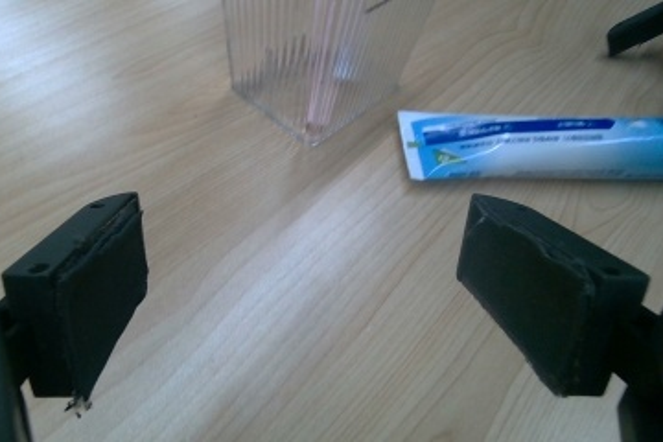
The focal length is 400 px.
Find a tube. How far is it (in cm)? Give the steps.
Location: (536, 146)
Edge pixels: (533, 116), (533, 177)
Size in the image = 177 - 116 = 61 px
Physical size ≈ 3.7 cm
Distance = focal length * physical size / size in the image = 400 * 3.7 / 61 = 24.3 cm
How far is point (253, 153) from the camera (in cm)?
25.0
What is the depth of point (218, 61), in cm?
29.8
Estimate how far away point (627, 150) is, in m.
0.231
